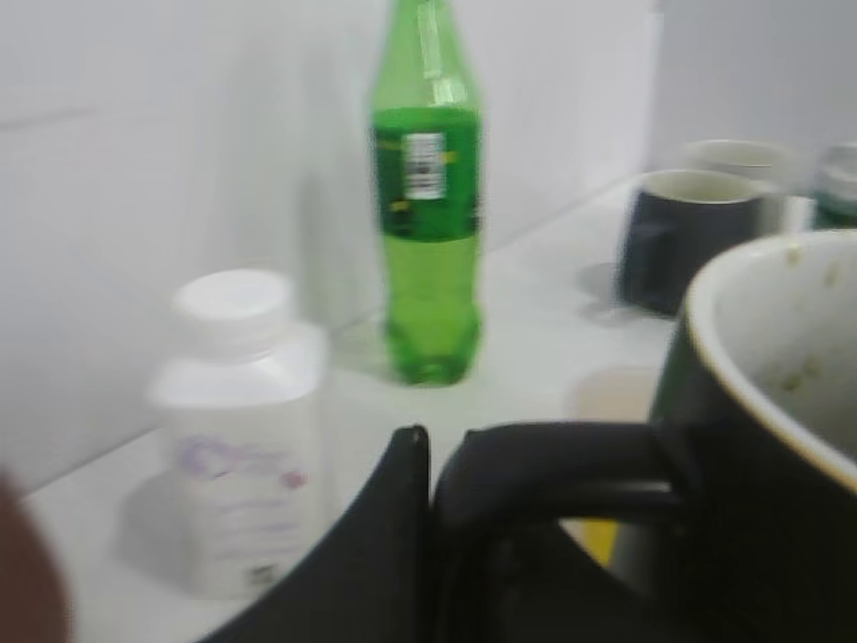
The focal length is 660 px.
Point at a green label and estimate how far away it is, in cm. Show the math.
Position in the image: (426, 148)
Opposite edges: (426, 109), (426, 240)
Apparent size = 240 − 109 = 131 px
Actual size ≈ 6.5 cm
Distance = focal length × actual size / apparent size = 660 × 6.5 / 131 = 32.7 cm
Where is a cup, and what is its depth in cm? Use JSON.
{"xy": [691, 215], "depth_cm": 42.3}
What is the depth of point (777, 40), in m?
0.666
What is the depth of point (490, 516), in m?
0.082
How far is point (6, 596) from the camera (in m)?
0.198
